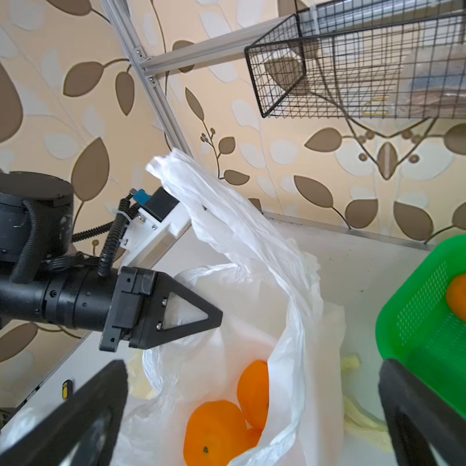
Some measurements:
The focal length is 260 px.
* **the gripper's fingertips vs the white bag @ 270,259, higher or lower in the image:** lower
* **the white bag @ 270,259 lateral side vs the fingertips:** right
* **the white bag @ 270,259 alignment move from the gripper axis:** right 0.02 metres, then down 0.03 metres
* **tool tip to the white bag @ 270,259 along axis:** 0.12 metres
